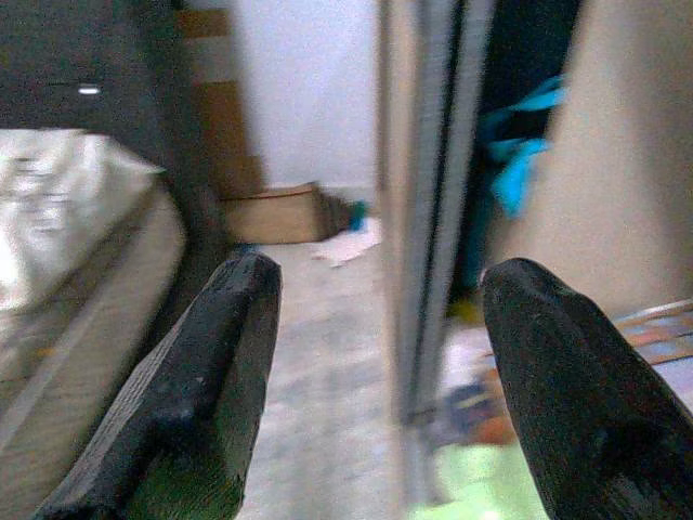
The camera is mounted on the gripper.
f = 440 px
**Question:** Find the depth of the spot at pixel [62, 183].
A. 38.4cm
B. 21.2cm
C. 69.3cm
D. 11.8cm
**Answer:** C

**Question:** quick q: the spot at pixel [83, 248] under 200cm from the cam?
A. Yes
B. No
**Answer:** A

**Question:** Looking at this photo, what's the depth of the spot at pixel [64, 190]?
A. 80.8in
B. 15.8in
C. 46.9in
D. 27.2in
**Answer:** D

